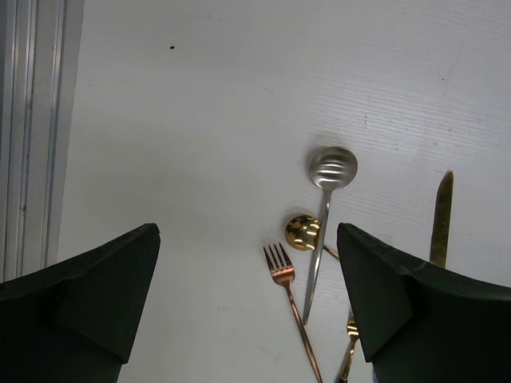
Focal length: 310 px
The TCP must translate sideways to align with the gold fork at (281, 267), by 3.3 centimeters to the right.
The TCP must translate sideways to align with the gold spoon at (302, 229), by 5.3 centimeters to the right.
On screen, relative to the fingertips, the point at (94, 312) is lower.
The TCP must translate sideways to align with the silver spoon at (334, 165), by 8.2 centimeters to the right.
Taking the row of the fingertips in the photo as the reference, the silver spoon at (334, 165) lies above it.
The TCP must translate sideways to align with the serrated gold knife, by 20.8 centimeters to the right.
